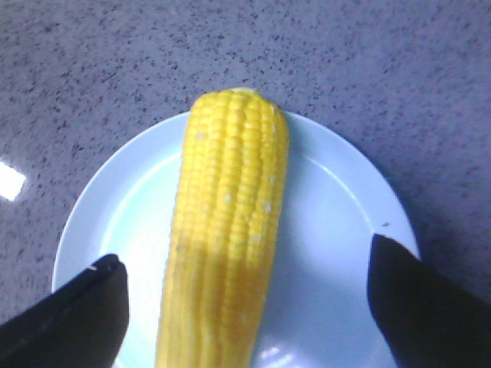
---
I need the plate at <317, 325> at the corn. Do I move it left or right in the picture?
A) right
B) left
B
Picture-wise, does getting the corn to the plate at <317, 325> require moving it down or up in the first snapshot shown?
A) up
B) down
B
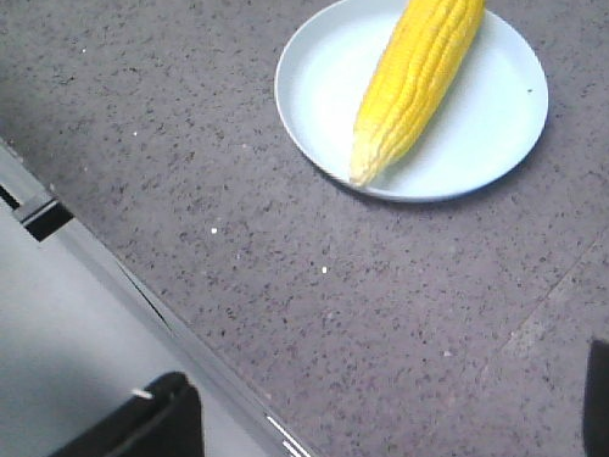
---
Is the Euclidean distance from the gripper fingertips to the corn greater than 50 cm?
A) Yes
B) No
B
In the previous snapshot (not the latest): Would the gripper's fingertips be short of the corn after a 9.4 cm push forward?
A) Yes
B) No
B
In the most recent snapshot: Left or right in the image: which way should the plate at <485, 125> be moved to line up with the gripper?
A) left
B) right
A
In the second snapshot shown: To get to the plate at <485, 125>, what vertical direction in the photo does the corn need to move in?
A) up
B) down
B
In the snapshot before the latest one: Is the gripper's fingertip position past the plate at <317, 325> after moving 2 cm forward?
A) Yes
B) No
B
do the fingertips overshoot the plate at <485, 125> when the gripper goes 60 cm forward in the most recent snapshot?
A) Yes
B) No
A
